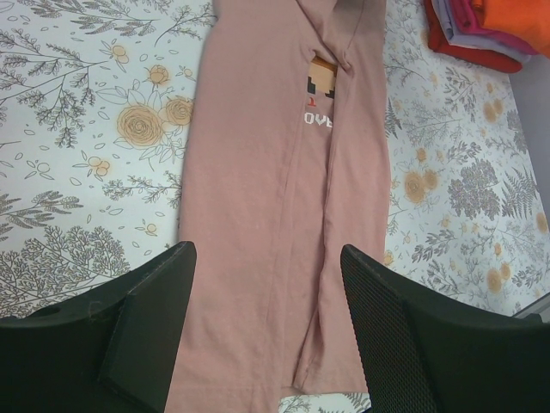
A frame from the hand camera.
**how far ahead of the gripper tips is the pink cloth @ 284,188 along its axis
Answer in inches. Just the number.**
6.7

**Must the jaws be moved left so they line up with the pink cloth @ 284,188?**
no

